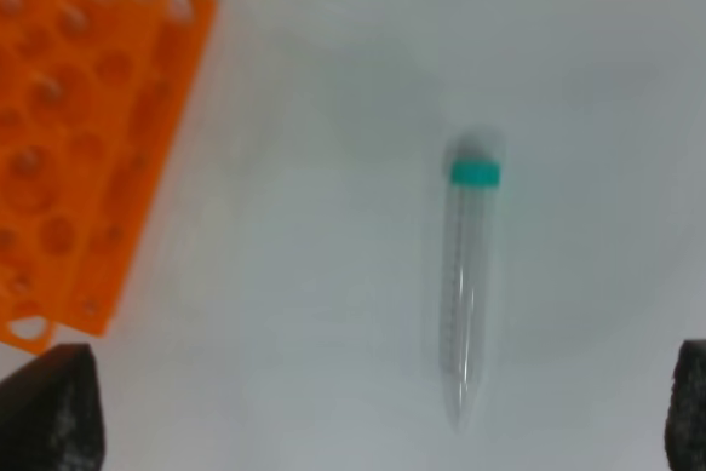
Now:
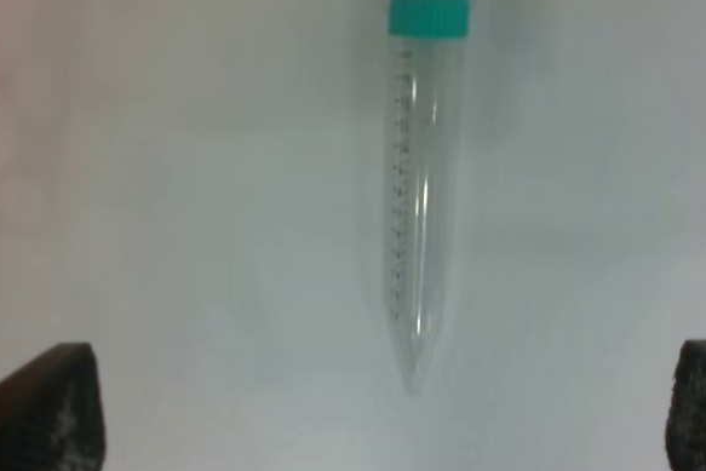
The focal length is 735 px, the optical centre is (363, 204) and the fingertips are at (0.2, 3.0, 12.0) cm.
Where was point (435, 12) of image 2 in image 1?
[479, 171]
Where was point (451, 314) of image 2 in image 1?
[487, 370]
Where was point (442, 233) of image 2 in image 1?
[482, 311]
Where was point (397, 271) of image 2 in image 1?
[450, 338]
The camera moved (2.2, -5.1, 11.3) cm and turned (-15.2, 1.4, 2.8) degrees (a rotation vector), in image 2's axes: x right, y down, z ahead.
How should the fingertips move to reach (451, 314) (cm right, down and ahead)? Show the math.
Match in image 1: (487, 370)
Lens distortion: small
Corrected for the turn = (487, 370) rotated by (15.2, -1.4, -2.8) degrees = (469, 166)
Shift in y = 166 − 314 = -148 px
Pixels from centre = 166 − 204 = -38 px
Depth = (focal length × move down − pixels from centre × move ahead) / shift = (735 × (-5.1) − (-38) × 11.3) / (-148) = (-3748.5 − (-429.4)) / (-148) = -3319.1 / (-148) = 22.4 cm
Right of the camera = (x − centre x) × depth / focal length = (451 − 363) × 22.4 / 735 = 2.7 cm
Down from the camera = (y − centre y) × depth / focal length = (314 − 204) × 22.4 / 735 = 3.4 cm
From the fingertips = (right, down, depth) − fingertips = (2.7, 3.4, 22.4) − (0.2, 3.0, 12.0) = (2.5, 0.4, 10.4) cm
If I closed now, would that point be between the fingertips? no
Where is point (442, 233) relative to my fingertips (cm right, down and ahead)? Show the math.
Match in image 1: (482, 311)
Lens distortion: small
Corrected for the turn = (482, 311) rotated by (15.2, -1.4, -2.8) degrees = (464, 109)
Shift in y = 109 − 233 = -124 px
Pixels from centre = 109 − 204 = -95 px
Depth = (focal length × move down − pixels from centre × move ahead) / shift = (735 × (-5.1) − (-95) × 11.3) / (-124) = (-3748.5 − (-1073.5)) / (-124) = -2675 / (-124) = 21.6 cm
Right of the camera = (x − centre x) × depth / focal length = (442 − 363) × 21.6 / 735 = 2.3 cm
Down from the camera = (y − centre y) × depth / focal length = (233 − 204) × 21.6 / 735 = 0.9 cm
From the fingertips = (right, down, depth) − fingertips = (2.3, 0.9, 21.6) − (0.2, 3.0, 12.0) = (2.1, -2.1, 9.6) cm
If I closed now, would that point be between the fingertips? no
